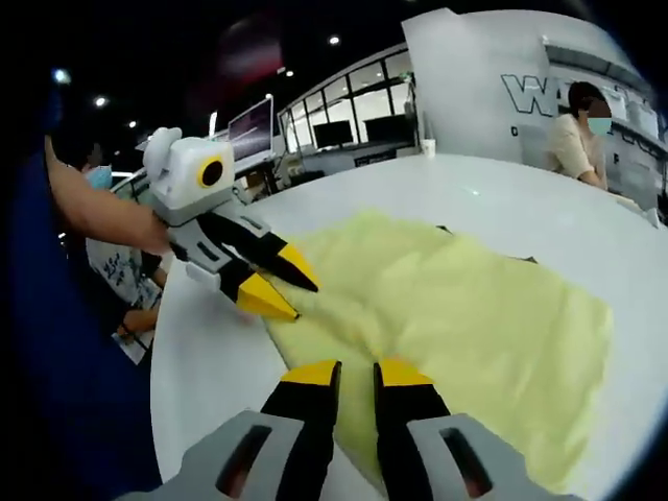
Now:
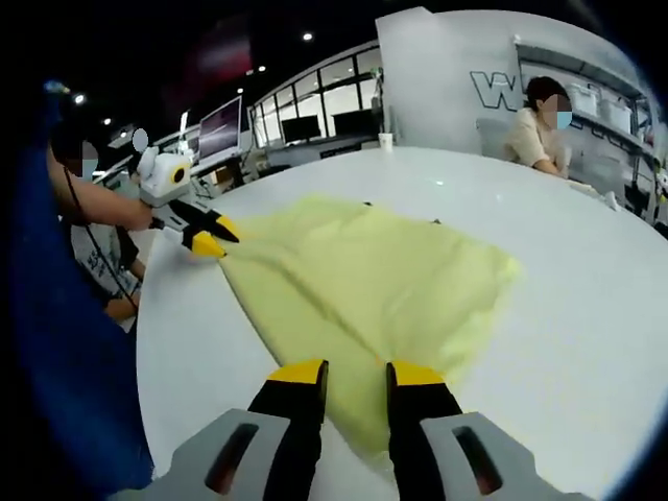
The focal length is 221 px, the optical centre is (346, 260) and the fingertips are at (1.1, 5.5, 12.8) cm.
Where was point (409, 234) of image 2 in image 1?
[509, 277]
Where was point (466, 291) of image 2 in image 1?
[579, 362]
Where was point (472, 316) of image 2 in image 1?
[589, 395]
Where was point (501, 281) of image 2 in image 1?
[604, 341]
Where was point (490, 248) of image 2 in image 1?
[588, 295]
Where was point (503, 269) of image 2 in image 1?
[603, 324]
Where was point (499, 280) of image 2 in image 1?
[602, 340]
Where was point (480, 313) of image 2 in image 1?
[595, 390]
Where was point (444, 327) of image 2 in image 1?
[567, 414]
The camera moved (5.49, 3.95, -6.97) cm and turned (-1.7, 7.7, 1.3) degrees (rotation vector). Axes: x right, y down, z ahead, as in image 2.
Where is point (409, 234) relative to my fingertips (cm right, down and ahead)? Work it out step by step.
Match in image 1: (509, 277)
Lens distortion: too large to triangulate
Estimated depth ≈ 25.5 cm
Right of the camera ≈ 7.5 cm
Down from the camera ≈ -3.2 cm
Offset = (right, down, depth) − fingertips = (7.5, -3.2, 25.5) − (1.1, 5.5, 12.8) = (6.4, -8.7, 12.7) cm
If I closed now, would that point be between the fingertips? no
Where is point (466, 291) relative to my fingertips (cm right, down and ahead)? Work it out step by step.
Match in image 1: (579, 362)
Lens distortion: too large to triangulate
Estimated depth ≈ 16.3 cm
Right of the camera ≈ 9.9 cm
Down from the camera ≈ 2.6 cm
Offset = (right, down, depth) − fingertips = (9.9, 2.6, 16.3) − (1.1, 5.5, 12.8) = (8.8, -2.9, 3.5) cm
If I closed now, would that point be between the fingertips? no
